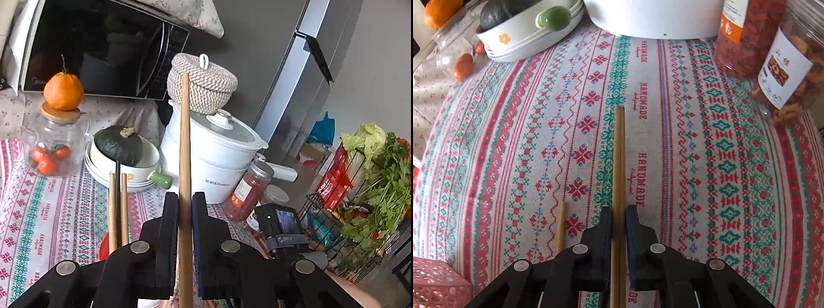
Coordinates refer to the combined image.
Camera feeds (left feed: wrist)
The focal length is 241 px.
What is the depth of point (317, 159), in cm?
255.3
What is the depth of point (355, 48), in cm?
245.9
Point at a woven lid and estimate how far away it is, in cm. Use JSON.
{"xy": [201, 81], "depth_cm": 51.8}
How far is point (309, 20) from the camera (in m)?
0.640
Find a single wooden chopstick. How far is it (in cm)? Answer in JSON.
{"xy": [184, 148], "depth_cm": 14.6}
